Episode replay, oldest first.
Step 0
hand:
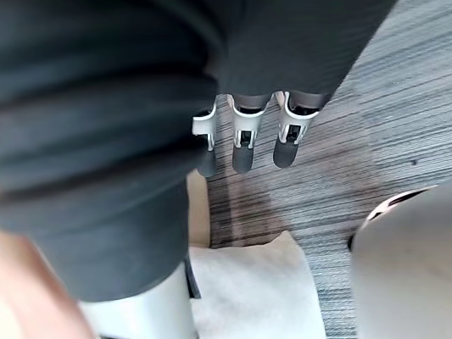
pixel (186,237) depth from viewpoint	0.073 meters
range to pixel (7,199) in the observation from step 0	0.051 meters
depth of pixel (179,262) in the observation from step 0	0.069 meters
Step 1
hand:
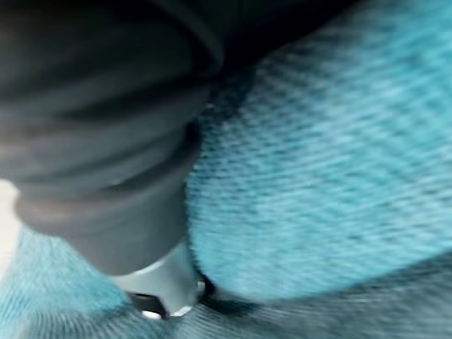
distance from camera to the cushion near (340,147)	0.049 meters
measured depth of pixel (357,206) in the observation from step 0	0.485 meters
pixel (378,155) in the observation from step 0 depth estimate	0.488 meters
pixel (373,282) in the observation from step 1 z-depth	0.059 meters
